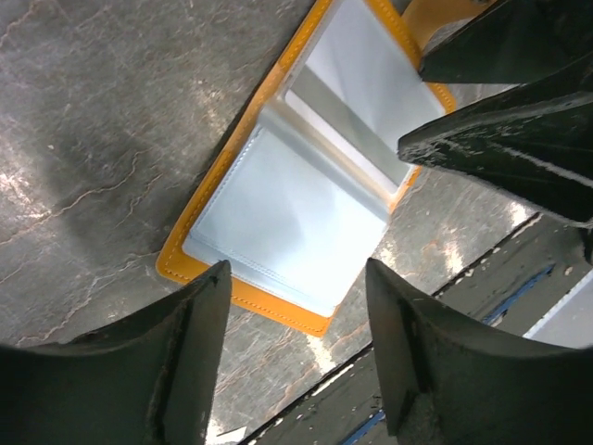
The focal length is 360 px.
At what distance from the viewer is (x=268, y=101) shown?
15.4 cm

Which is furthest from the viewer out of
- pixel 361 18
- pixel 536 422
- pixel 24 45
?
pixel 361 18

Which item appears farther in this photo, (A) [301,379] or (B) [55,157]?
(A) [301,379]

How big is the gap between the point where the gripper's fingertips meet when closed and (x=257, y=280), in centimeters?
3.0

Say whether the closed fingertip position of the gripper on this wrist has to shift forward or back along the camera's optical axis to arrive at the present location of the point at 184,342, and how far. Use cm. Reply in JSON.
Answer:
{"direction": "back", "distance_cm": 6.1}

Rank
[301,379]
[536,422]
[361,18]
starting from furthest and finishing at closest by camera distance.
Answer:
[301,379], [361,18], [536,422]

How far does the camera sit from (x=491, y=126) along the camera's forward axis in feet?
0.43

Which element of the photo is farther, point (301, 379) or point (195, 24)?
point (301, 379)

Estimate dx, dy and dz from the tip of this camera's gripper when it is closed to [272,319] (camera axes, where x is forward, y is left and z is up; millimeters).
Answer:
(36, 13, -29)

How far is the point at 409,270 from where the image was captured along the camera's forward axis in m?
0.24

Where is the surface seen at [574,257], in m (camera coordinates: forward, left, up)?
(0.345, -0.262, -0.032)

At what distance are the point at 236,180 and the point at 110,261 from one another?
60mm

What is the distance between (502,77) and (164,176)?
165mm

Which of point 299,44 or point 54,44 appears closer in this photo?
point 54,44

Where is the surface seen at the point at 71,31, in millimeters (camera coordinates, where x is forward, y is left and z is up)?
(120, 77, 64)

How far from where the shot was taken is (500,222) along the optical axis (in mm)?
275

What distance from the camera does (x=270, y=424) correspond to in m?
0.21

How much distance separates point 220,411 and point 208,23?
7.33 inches

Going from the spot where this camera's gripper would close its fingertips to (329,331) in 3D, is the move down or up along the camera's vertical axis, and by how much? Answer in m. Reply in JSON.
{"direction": "down", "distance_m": 0.045}

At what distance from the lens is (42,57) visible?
0.12 meters

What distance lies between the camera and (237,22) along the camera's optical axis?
144 mm

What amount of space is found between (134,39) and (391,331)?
0.13m

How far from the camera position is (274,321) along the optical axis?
0.19m

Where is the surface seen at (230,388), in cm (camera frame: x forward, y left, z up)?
(19.2, 3.8, -8.8)

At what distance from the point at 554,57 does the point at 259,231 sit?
0.15 m

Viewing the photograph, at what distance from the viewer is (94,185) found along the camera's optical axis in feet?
0.44

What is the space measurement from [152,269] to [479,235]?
0.736ft
